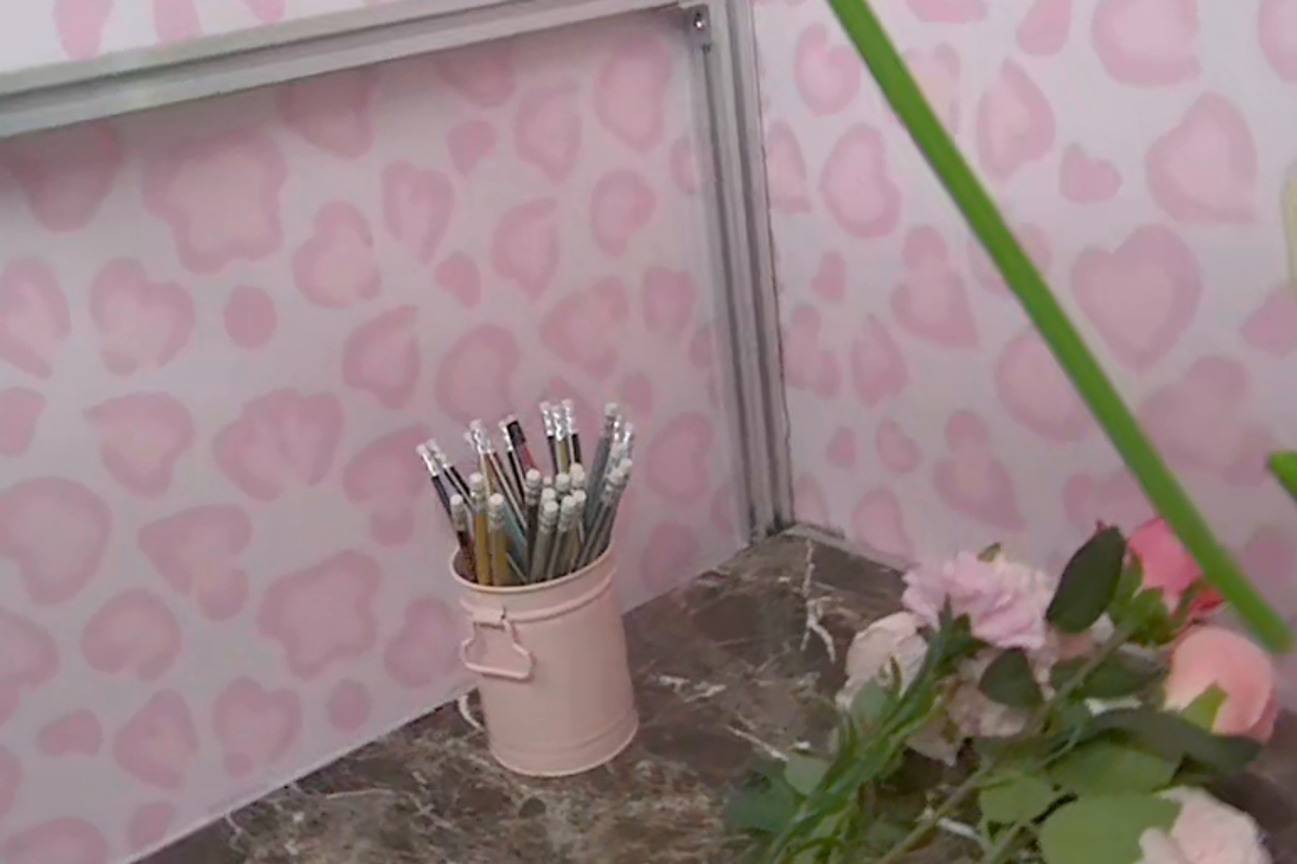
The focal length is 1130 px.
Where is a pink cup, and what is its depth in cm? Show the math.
Position in the image: (544, 650)
Endpoints: (534, 584), (561, 776)
Apparent span = √((561 − 534)² + (776 − 584)²) = 194 px
True span ≈ 11.1 cm
Depth = focal length × true span ÷ apparent span = 1130 × 11.1 ÷ 194 = 64.7 cm
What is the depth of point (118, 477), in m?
0.682
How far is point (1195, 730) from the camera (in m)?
0.470
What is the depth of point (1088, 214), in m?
0.643
